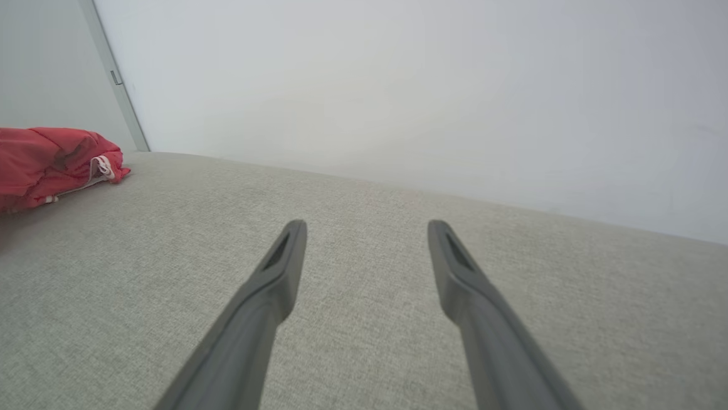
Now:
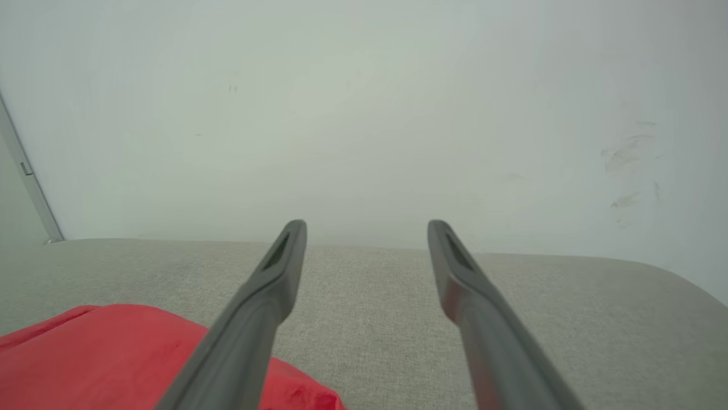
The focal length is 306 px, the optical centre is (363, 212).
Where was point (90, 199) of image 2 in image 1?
[174, 114]
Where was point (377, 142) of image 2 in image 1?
[507, 63]
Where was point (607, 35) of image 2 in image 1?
out of view
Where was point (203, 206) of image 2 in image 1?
[282, 131]
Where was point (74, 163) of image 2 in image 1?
[159, 73]
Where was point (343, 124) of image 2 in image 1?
[464, 35]
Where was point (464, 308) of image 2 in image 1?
on the gripper
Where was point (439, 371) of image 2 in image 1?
out of view
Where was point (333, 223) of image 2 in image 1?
[427, 167]
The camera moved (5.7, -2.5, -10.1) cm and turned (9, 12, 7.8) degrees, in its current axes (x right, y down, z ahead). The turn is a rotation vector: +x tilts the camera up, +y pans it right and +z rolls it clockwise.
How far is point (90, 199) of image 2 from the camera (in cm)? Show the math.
Same point in image 1: (174, 114)
Lens distortion: too large to triangulate
Depth by eye ~ 76.7 cm
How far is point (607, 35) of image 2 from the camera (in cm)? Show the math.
Same point in image 1: out of view, so can't triangulate
Depth by eye ~ 47.1 cm
